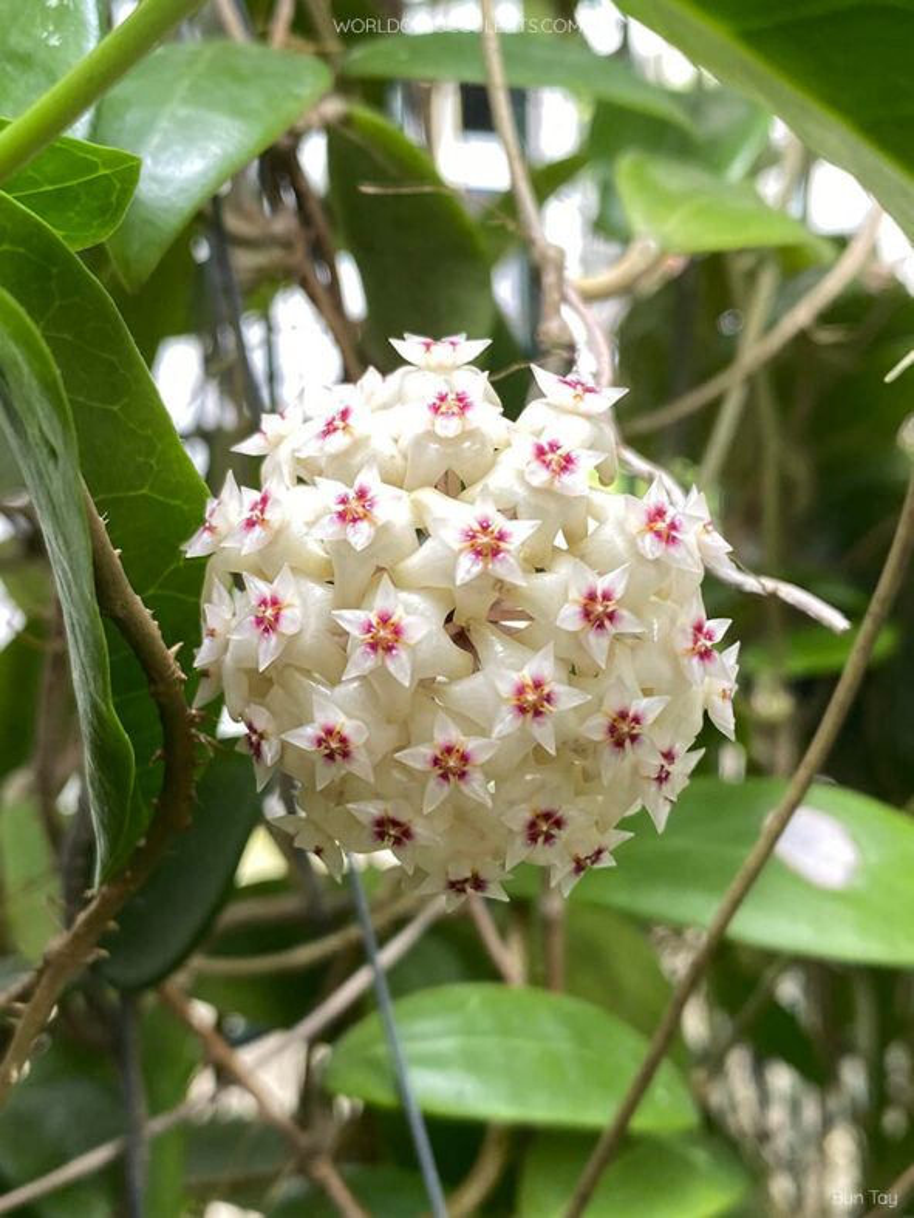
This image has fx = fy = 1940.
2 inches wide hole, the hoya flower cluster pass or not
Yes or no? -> No
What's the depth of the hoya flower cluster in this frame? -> Approximately 9.9 inches
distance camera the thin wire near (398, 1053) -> Approximately 12.5 inches
